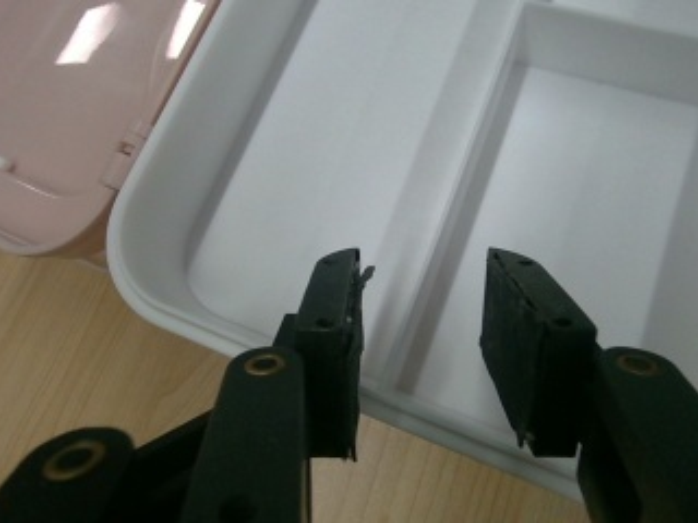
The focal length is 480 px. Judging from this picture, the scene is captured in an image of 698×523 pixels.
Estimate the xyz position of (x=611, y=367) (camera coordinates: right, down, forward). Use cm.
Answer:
(3.8, 1.5, 6.6)

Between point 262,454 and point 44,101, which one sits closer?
point 262,454

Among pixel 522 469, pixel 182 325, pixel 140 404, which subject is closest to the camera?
pixel 522 469

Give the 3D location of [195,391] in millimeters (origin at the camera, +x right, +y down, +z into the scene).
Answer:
(-77, 65, 243)

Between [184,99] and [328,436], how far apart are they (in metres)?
0.104

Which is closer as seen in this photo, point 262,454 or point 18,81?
point 262,454

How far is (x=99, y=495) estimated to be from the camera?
50 millimetres

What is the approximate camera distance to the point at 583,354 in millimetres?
71

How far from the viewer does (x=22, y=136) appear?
0.189 metres

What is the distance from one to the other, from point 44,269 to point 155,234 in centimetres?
18.3

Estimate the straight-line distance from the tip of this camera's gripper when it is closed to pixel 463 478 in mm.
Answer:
138

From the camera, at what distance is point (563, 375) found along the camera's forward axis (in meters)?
0.072

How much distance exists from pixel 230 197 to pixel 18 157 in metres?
0.092

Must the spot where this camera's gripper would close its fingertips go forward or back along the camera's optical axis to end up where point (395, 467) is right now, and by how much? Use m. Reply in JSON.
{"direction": "forward", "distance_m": 0.104}

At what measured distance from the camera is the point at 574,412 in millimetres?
74

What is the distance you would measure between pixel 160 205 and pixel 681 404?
0.128 m

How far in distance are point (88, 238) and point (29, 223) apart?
0.038m

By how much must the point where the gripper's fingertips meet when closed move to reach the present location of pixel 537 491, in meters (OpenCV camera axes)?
(0.067, 0.094, 0.090)

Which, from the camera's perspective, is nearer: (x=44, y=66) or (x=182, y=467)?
(x=182, y=467)

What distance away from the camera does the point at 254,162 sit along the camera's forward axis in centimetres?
16.0

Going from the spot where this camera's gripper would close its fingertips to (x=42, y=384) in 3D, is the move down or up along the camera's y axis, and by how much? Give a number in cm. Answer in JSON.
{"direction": "down", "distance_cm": 5.8}

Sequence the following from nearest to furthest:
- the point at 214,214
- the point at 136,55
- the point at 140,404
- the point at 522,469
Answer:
the point at 522,469, the point at 214,214, the point at 136,55, the point at 140,404

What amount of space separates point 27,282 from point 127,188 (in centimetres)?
19.7

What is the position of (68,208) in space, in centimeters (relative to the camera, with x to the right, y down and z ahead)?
(-9.3, -1.8, 16.2)

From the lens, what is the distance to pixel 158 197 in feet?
0.442

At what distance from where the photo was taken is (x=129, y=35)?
0.627 ft

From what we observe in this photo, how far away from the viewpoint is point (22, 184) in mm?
170
